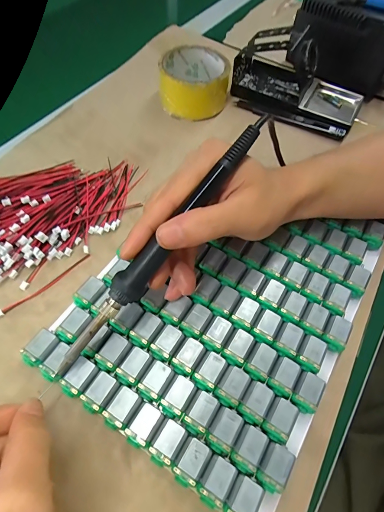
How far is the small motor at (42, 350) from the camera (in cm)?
24.0
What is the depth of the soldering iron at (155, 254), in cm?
20.9
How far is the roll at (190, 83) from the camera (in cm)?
38.8
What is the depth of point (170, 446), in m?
0.205
